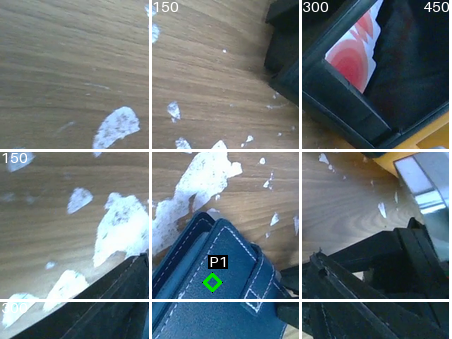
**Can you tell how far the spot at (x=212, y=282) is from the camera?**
132 mm

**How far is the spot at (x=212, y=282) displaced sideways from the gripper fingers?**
left by 7 mm

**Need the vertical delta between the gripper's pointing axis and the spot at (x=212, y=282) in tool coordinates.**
down by 33 mm

